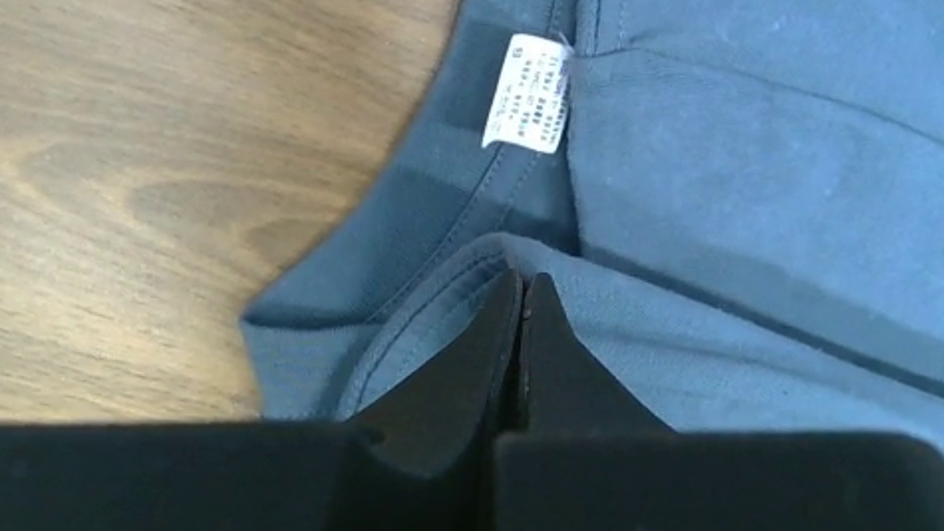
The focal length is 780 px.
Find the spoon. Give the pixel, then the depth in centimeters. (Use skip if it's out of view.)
skip

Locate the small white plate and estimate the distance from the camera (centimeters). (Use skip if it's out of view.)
skip

